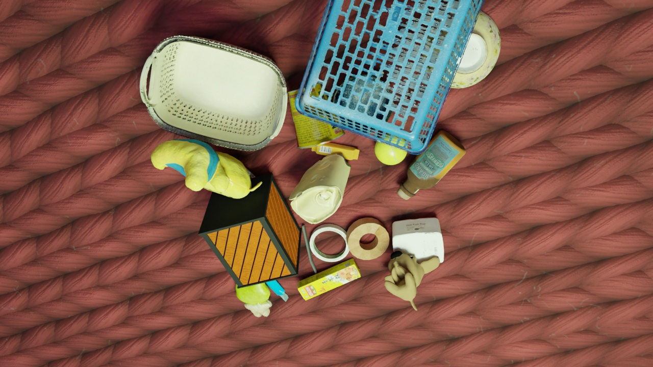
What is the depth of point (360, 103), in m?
0.88
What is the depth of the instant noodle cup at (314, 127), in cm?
91.9
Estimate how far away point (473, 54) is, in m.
0.82
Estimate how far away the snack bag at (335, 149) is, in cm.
97.8
